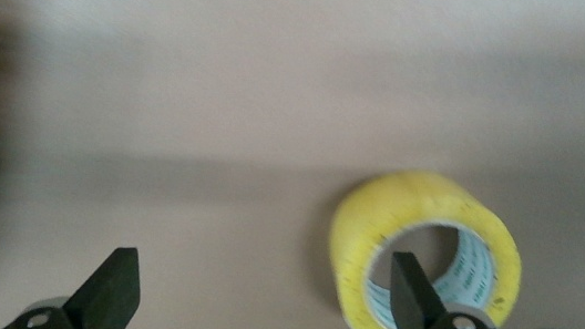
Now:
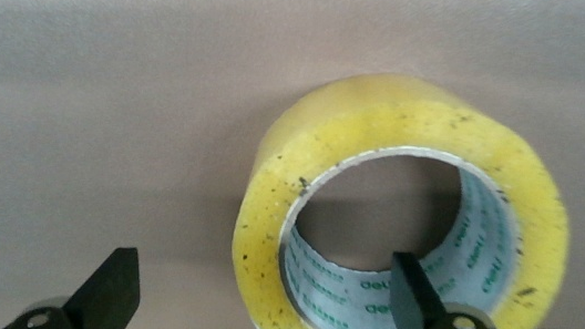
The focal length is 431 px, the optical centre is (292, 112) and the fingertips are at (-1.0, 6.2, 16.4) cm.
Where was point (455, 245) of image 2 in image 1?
[455, 274]
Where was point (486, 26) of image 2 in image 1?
[478, 143]
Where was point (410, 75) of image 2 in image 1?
[431, 171]
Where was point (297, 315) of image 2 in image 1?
[371, 314]
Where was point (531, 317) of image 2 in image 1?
[501, 315]
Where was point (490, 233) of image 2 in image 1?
[478, 267]
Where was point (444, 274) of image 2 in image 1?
[449, 292]
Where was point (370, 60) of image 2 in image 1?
[408, 161]
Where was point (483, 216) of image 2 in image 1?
[473, 257]
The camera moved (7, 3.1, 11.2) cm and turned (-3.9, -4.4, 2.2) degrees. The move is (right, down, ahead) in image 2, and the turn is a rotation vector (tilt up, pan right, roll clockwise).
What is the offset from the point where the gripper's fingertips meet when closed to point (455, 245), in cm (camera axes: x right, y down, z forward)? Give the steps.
Match in image 1: (455, 274)
Lens distortion: small
With the camera's turn undone = (455, 274) rotated by (3.9, 4.4, -2.2) degrees = (495, 239)
Parallax in x = 495 - 455 = 40 px
Pixels from centre = 495 - 292 = 203 px
Depth = (focal length * move right - pixels from centre * move ahead) / parallax = (431 * 7 - 203 * 11.2) / 40 = (3017 - 2273.6) / 40 = 743.4 / 40 = 18.6 cm
Right of the camera = (x - centre x) * depth / focal length = (455 - 292) * 18.6 / 431 = 7.0 cm
Down from the camera = (y - centre y) * depth / focal length = (245 - 112) * 18.6 / 431 = 5.7 cm
Offset = (right, down, depth) - fingertips = (7.0, 5.7, 18.6) - (-1.0, 6.2, 16.4) = (8.0, -0.5, 2.2) cm
Between the fingers? no
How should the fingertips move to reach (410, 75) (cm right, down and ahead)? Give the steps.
Match in image 1: (431, 171)
Lens distortion: small
With the camera's turn undone = (431, 171) rotated by (3.9, 4.4, -2.2) degrees = (469, 136)
Parallax in y = 136 - 75 = 61 px
Pixels from centre = 136 - 112 = 24 px
Depth = (focal length * move down - pixels from centre * move ahead) / parallax = (431 * 3.1 - 24 * 11.2) / 61 = (1336.1 - 268.8) / 61 = 1067.3 / 61 = 17.5 cm
Right of the camera = (x - centre x) * depth / focal length = (410 - 292) * 17.5 / 431 = 4.8 cm
Down from the camera = (y - centre y) * depth / focal length = (75 - 112) * 17.5 / 431 = -1.5 cm
Offset = (right, down, depth) - fingertips = (4.8, -1.5, 17.5) - (-1.0, 6.2, 16.4) = (5.8, -7.7, 1.1) cm
Between the fingers? no
